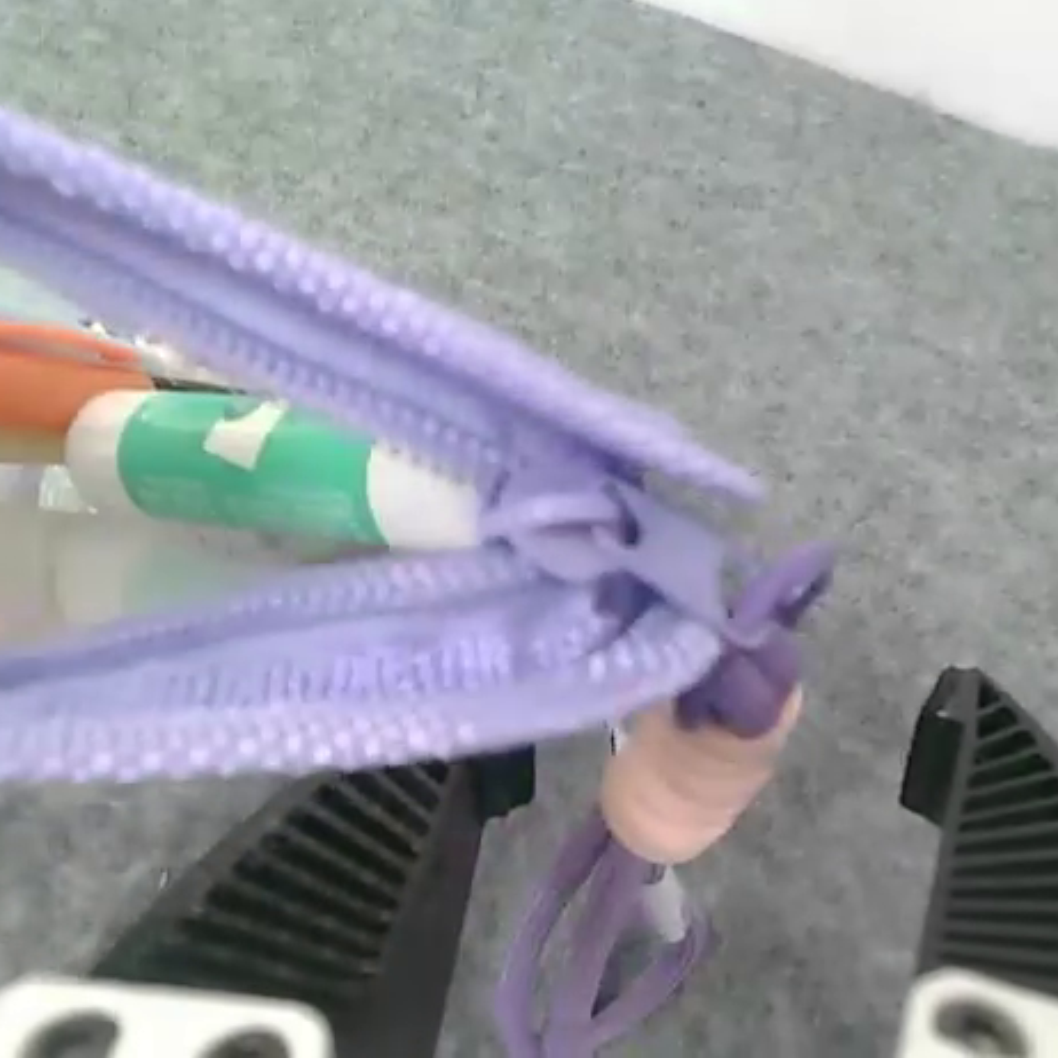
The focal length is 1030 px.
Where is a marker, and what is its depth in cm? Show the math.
Location: (12, 376)
Endpoints: (46, 431), (52, 326)
Apparent size = √((52 - 46)² + (431 - 326)²) = 105 px
Real size ≈ 1.6 cm
Distance = focal length × real size / apparent size = 1030 × 1.6 / 105 = 15.7 cm
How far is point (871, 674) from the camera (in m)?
0.26
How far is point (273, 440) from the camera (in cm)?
13.6
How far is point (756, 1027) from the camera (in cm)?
20.9
